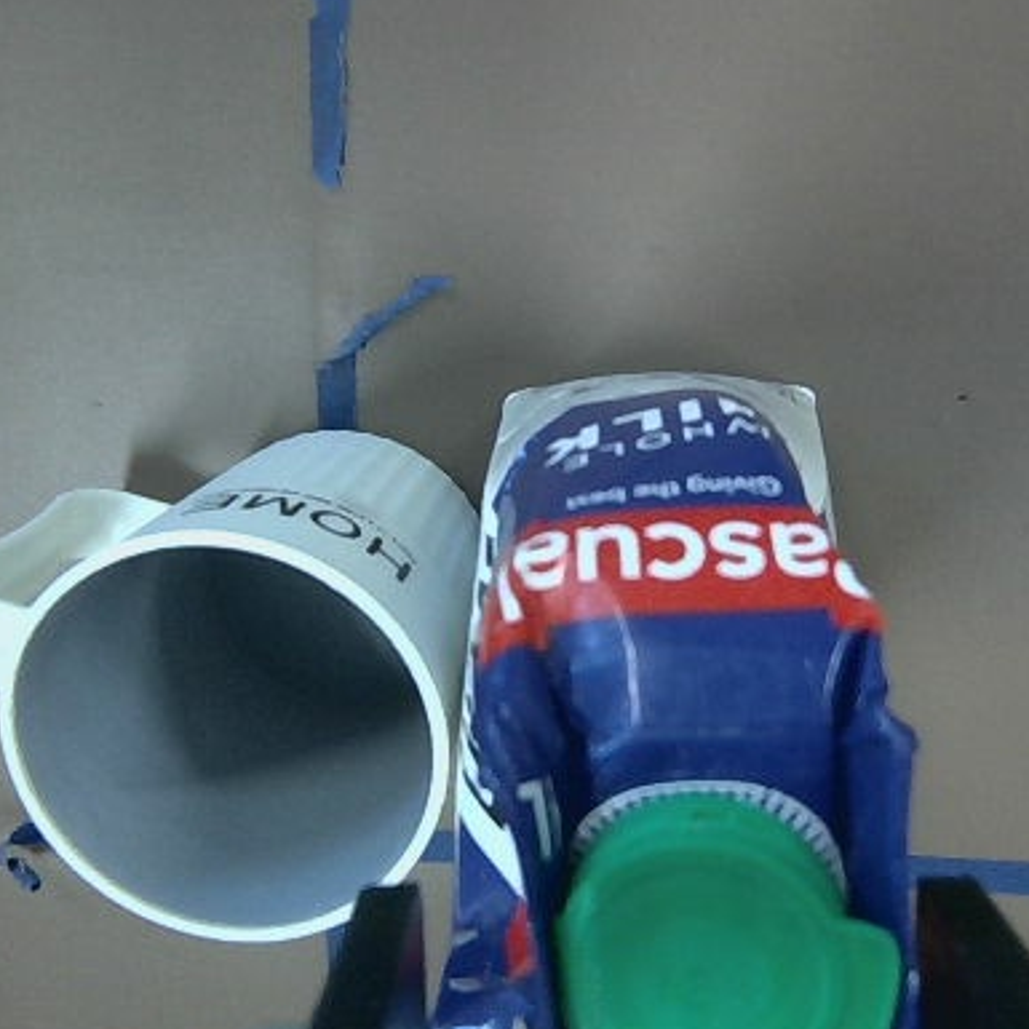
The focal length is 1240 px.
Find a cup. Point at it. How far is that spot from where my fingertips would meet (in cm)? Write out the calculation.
Where the fingertips would meet: at (666, 939), depth: about 16.0 cm
Cup: at (223, 666), depth: about 30.8 cm
Forward = object depth - fingertip depth = 30.8 - 16.0 = 14.8 cm
Right of the fingertips: about -9.9 cm
Down from the fingertips: about -1.4 cm
Straight-line distance = sqrt(forward^2 + right^2 + down^2) = sqrt(14.8^2 + (-9.9)^2 + (-1.4)^2) = 17.9 cm
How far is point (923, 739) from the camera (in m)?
0.323
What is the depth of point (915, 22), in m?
0.276
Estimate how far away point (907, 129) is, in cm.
28.3
